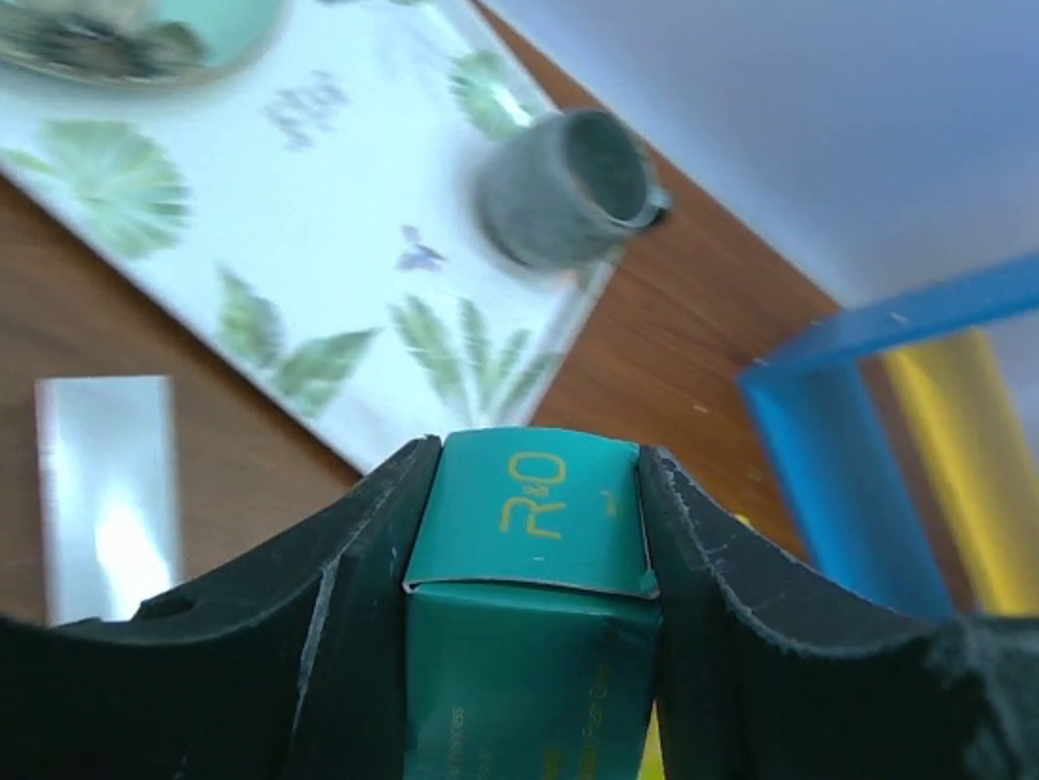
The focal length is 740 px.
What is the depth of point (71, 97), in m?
0.336
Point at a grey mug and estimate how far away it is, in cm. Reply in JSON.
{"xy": [569, 191], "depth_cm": 43.1}
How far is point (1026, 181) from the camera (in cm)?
66.2
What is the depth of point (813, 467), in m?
0.679
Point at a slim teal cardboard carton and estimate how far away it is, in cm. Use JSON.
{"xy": [531, 586], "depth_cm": 10.5}
